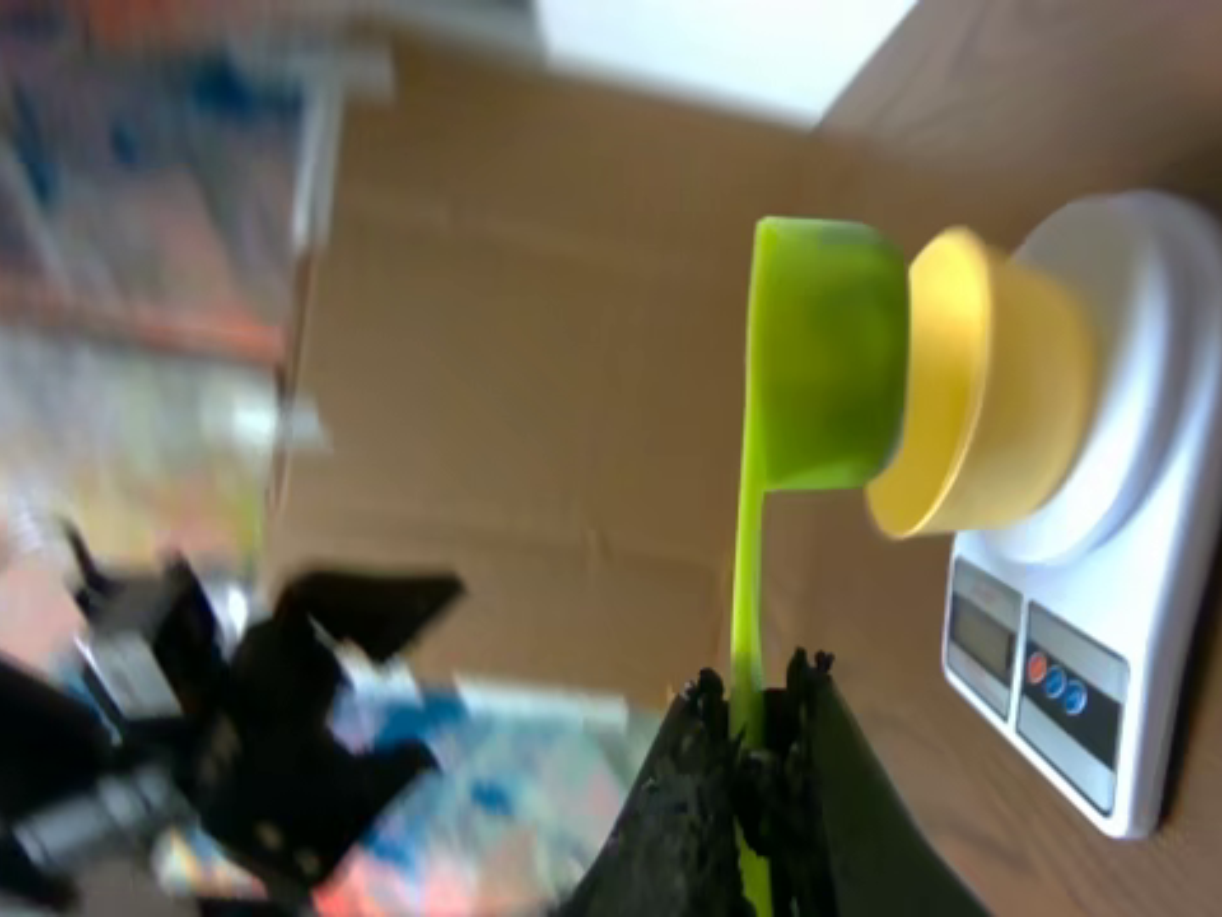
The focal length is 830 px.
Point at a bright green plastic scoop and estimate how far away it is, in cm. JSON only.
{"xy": [828, 314], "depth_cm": 11.7}
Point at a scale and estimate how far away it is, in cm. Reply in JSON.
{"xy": [1078, 584], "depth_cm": 29.8}
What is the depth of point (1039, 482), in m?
0.287
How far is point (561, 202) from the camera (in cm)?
103.9
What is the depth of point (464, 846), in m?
1.132
